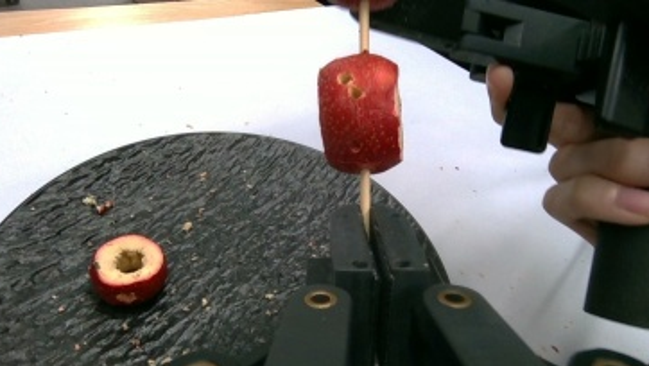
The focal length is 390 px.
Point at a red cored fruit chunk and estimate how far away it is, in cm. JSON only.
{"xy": [359, 103], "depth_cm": 8.2}
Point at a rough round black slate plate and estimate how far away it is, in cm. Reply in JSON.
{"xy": [54, 359], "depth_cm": 14.2}
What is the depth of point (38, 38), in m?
0.313
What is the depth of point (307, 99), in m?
0.339
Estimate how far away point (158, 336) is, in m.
0.161
